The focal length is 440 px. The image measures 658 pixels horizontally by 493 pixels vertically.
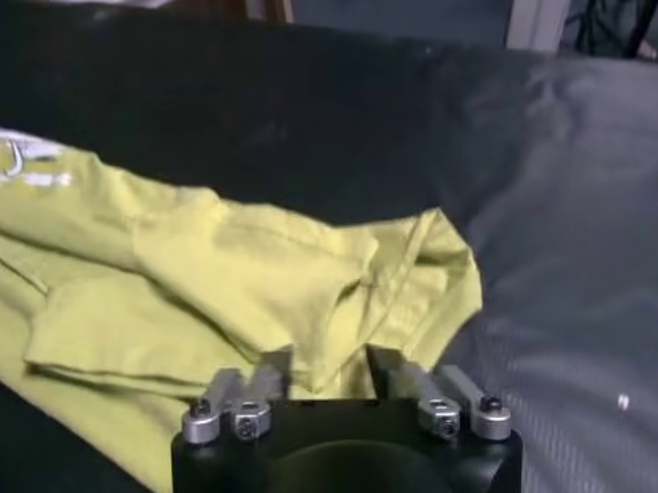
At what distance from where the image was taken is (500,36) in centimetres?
242.8

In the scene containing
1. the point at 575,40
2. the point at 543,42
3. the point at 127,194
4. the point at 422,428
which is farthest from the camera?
the point at 575,40

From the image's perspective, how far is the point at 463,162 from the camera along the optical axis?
14.43 inches

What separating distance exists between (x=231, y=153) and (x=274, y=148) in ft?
0.130

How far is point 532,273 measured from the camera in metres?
0.283

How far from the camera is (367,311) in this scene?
0.860 ft

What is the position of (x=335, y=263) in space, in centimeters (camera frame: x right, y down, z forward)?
(0.4, 1.0, 27.1)

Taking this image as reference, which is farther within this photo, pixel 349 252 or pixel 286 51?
pixel 286 51

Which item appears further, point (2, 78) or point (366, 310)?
point (2, 78)

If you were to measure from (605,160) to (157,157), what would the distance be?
1.253 feet

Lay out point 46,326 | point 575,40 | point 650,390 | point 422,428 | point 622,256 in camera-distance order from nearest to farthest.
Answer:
point 422,428 → point 650,390 → point 46,326 → point 622,256 → point 575,40

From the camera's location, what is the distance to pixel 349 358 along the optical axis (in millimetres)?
250

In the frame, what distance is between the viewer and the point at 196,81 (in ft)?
1.671

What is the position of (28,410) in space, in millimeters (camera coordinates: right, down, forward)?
(-170, 93, 238)

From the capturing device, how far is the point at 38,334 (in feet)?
0.831

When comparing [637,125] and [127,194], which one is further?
[637,125]

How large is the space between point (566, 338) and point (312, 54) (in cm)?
42.5

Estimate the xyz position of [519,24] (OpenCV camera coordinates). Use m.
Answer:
(0.435, -0.507, 1.031)

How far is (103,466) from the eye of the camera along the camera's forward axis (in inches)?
8.98

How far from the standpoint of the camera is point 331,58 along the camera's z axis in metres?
0.521

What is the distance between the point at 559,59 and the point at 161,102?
0.429 meters

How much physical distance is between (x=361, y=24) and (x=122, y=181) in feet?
8.983

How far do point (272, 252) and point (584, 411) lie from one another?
188 millimetres
